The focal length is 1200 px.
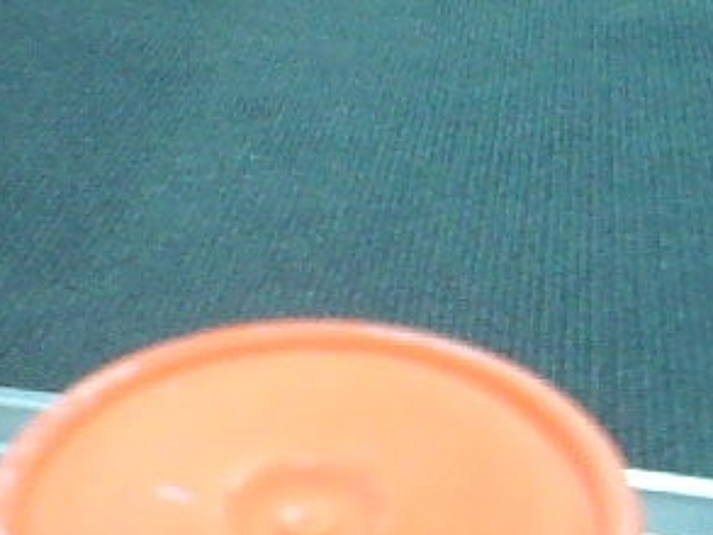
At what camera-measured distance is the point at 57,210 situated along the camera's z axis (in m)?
0.274

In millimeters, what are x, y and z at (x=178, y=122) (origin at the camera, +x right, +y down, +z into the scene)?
(-46, -38, 313)

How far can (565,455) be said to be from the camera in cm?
8.4

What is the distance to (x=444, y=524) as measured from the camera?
0.078 metres

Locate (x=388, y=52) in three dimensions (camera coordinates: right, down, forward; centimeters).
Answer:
(0.9, -6.3, 35.5)

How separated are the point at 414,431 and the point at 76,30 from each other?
0.304 metres

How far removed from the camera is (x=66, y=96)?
324 mm

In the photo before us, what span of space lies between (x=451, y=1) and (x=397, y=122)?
0.300 feet

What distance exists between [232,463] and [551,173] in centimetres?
22.1

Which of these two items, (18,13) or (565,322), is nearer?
(565,322)

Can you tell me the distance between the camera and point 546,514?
0.260ft

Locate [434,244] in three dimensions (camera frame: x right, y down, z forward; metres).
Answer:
(0.017, -0.005, 0.266)

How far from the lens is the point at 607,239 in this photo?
0.268 meters

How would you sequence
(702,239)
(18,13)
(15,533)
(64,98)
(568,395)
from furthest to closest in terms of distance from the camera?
(18,13) > (64,98) > (702,239) > (568,395) > (15,533)

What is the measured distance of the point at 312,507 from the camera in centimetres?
7.9

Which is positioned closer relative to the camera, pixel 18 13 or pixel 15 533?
pixel 15 533

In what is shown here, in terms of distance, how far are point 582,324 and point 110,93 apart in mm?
153

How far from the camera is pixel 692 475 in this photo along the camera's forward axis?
20.5cm

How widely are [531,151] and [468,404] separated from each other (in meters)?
0.221

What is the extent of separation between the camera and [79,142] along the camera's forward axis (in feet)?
0.993

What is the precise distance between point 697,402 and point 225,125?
0.479 feet

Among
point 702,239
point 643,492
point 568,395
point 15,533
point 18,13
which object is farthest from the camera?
point 18,13

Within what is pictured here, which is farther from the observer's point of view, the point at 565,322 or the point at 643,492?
the point at 565,322
